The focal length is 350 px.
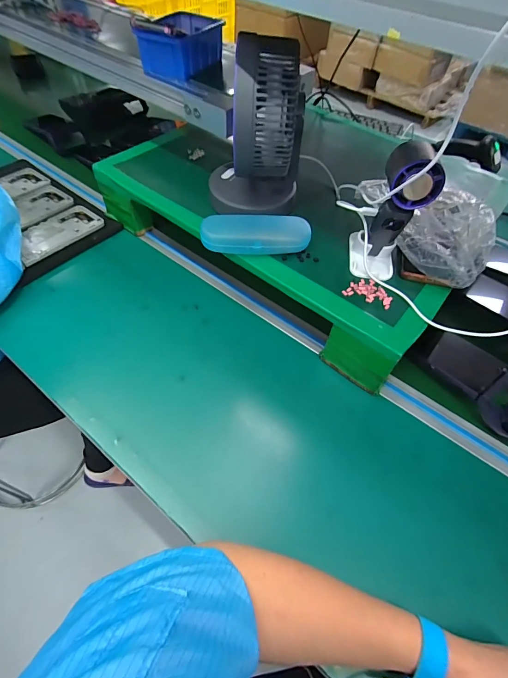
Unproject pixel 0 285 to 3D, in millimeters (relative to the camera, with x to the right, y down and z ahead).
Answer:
(-382, -81, 519)

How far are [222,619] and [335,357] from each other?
1.088 ft

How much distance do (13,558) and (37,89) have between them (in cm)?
139.2

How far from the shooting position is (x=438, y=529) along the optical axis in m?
0.400

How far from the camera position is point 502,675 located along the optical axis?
274 millimetres

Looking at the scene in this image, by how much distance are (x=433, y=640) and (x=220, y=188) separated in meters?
0.588

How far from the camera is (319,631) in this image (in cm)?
29.3

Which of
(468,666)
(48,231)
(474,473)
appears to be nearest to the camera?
(468,666)

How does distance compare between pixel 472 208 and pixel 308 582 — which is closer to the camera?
pixel 308 582

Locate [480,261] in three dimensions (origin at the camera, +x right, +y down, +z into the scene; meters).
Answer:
(0.305, -0.104, 0.465)

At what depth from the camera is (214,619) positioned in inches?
9.46

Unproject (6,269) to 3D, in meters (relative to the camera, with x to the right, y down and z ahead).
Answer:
(-0.377, -0.105, 0.526)

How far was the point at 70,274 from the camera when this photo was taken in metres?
0.599

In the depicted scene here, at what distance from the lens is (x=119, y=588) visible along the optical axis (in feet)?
0.881

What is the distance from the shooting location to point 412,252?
46.2 centimetres

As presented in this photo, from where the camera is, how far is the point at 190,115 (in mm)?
551

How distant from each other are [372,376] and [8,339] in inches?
20.34

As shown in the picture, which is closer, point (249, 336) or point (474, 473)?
point (474, 473)

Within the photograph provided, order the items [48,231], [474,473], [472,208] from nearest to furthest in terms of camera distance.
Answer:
1. [474,473]
2. [472,208]
3. [48,231]

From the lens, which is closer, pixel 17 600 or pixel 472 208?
pixel 472 208

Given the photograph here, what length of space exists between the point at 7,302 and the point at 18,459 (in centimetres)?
76.4

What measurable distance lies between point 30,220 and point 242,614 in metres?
0.705

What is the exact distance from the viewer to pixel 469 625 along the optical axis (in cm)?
35.1
